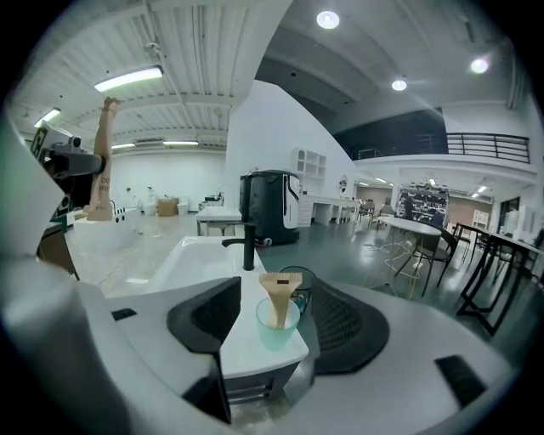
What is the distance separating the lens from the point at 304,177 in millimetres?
3197

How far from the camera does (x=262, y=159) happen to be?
2.760m

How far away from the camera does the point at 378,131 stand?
5.067 metres

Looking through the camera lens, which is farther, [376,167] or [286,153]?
[376,167]

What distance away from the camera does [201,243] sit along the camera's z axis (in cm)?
66.8

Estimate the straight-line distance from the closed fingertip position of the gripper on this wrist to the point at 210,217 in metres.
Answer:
1.309

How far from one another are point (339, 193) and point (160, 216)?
6.558 meters

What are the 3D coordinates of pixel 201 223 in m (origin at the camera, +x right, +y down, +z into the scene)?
(-0.759, 0.067, 1.238)

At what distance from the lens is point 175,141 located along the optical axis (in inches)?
126.55

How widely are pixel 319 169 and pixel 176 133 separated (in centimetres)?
442.3

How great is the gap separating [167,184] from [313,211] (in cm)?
571.4

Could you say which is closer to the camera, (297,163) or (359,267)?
(359,267)

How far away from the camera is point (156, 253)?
167.0 cm

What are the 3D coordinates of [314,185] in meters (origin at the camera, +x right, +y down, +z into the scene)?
(1.107, -0.847, 3.361)

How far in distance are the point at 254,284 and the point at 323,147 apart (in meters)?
4.038

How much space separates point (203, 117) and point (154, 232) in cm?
318.3

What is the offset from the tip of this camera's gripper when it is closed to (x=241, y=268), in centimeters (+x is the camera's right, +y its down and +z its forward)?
(-11.9, 15.6, 37.6)

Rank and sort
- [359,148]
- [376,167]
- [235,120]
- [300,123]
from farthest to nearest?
[359,148]
[376,167]
[300,123]
[235,120]

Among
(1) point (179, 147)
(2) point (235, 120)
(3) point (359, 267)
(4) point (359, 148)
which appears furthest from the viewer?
(4) point (359, 148)

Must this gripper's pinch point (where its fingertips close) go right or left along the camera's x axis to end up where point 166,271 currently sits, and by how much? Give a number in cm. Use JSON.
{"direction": "left", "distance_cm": 40.1}

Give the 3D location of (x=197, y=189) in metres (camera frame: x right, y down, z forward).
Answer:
(-3.168, -1.152, 4.839)

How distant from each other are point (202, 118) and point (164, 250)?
327.0 centimetres

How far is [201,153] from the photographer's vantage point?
14.865 feet

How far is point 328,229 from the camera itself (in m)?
2.972

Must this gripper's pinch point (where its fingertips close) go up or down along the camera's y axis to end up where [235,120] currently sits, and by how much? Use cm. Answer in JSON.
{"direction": "up", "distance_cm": 162.2}

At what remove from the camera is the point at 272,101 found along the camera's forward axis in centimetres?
253.5

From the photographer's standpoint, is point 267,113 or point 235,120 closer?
point 235,120
